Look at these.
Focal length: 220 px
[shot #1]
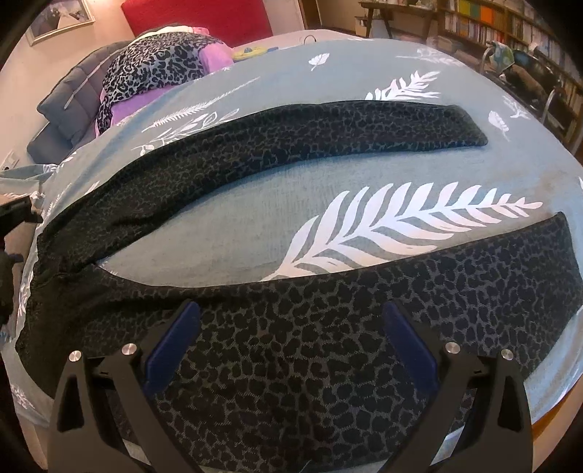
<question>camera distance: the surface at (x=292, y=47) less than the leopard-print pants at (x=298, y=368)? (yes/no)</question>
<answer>no</answer>
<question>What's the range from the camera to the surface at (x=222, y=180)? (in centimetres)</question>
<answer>Somewhere near 24.6 centimeters.</answer>
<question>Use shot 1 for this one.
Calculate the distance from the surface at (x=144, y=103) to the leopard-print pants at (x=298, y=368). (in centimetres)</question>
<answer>Roughly 105.9 centimeters.</answer>
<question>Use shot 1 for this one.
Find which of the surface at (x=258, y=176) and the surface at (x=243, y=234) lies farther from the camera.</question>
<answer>Probably the surface at (x=258, y=176).</answer>
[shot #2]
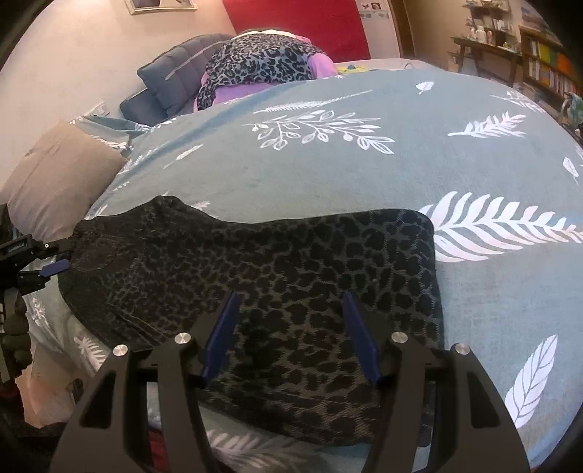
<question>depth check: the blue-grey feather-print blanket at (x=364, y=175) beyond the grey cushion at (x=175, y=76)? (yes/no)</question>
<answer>no</answer>
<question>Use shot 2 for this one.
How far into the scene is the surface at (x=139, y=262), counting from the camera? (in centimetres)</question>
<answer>Around 22.8 centimeters.</answer>
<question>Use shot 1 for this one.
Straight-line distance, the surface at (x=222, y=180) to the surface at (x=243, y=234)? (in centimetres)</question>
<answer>Looks like 8.3 centimeters.</answer>
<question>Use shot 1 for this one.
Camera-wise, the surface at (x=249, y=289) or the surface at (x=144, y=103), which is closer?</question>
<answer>Going with the surface at (x=249, y=289).</answer>
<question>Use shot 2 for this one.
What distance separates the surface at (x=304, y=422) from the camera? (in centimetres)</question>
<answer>Roughly 7.6 centimeters from the viewpoint.</answer>
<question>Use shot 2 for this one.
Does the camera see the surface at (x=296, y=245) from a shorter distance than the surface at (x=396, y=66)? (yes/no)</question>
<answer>yes</answer>
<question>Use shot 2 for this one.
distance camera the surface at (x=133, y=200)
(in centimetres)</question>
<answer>Approximately 39.3 centimeters.</answer>
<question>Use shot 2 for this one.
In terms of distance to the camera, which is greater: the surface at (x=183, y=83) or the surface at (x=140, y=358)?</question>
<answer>Probably the surface at (x=183, y=83).</answer>
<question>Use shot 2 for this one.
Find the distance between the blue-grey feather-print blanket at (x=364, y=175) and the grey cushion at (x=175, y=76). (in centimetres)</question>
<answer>Best guess: 146.0 centimeters.</answer>
